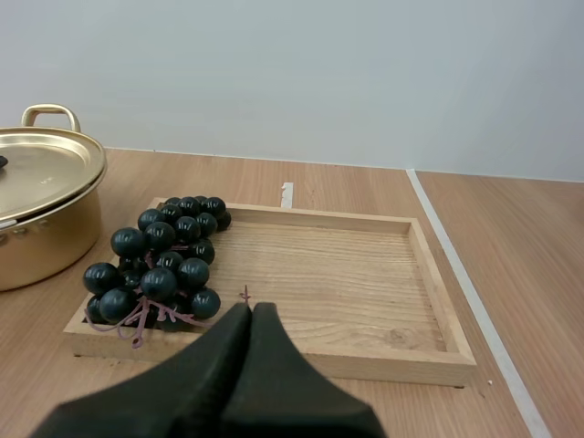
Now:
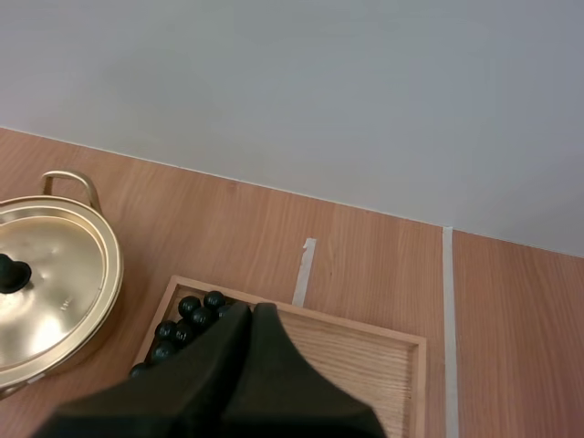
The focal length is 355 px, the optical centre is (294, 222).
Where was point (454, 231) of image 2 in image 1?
[417, 171]
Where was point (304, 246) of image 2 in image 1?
[282, 187]
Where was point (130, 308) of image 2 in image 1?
[108, 237]
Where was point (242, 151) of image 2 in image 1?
[215, 116]
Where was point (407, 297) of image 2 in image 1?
[389, 210]
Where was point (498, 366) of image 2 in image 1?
[493, 245]
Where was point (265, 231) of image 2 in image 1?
[243, 181]
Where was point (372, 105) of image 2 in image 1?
[321, 37]
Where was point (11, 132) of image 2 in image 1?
out of view
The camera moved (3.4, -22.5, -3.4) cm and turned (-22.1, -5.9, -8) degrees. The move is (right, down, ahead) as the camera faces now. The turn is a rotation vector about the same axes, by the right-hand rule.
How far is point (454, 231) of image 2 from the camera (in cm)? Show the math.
In image 1: (417, 171)
Lens distortion: small
Without the rotation = (417, 171) rotated by (22.1, 5.9, 8) degrees = (498, 34)
Disparity in y = 34 - 231 = -197 px
Pixels from centre = 34 - 222 = -188 px
Depth = (focal length * move down - pixels from centre * move ahead) / disparity = (355 * (-22.5) - (-188) * (-3.4)) / (-197) = (-7987.5 - 639.2) / (-197) = -8626.7 / (-197) = 43.8 cm
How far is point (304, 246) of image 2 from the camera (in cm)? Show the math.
In image 1: (282, 187)
Lens distortion: small
Without the rotation = (282, 187) rotated by (22.1, 5.9, 8) degrees = (336, 37)
Disparity in y = 37 - 246 = -209 px
Pixels from centre = 37 - 222 = -185 px
Depth = (focal length * move down - pixels from centre * move ahead) / disparity = (355 * (-22.5) - (-185) * (-3.4)) / (-209) = (-7987.5 - 629) / (-209) = -8616.5 / (-209) = 41.2 cm
